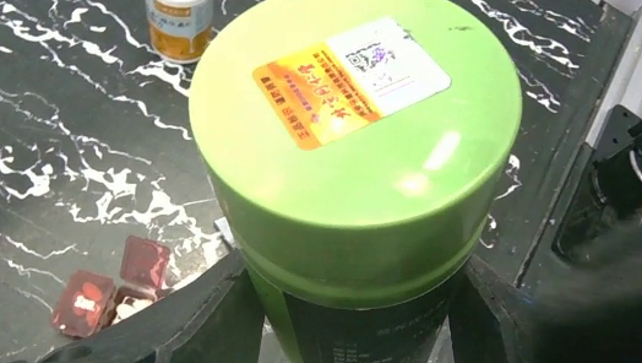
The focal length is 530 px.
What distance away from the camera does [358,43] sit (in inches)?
3.24

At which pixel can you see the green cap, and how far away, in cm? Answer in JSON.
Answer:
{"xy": [358, 201], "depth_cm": 6.7}

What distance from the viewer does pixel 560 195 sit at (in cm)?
49.0

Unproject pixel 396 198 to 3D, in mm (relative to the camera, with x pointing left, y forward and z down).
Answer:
(-10, 67, 2)

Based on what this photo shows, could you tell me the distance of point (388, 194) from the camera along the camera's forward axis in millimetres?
67

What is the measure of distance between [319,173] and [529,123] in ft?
1.62

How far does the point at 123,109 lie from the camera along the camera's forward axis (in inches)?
16.95

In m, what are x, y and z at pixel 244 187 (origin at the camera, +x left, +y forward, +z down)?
(0.010, 0.070, 0.001)

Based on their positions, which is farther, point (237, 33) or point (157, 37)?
point (157, 37)

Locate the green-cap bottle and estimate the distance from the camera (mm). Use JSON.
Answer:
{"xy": [358, 140], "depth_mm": 72}

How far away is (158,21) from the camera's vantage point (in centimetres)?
41.1

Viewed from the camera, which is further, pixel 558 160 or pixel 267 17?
pixel 558 160

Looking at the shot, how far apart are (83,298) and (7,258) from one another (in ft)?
0.22

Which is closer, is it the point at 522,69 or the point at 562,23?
the point at 522,69

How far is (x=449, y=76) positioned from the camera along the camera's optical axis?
0.255 feet

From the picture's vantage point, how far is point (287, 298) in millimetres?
90

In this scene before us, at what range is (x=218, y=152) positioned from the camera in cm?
7.3

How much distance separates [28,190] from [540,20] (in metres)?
0.52

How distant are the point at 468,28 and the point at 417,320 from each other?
53 millimetres
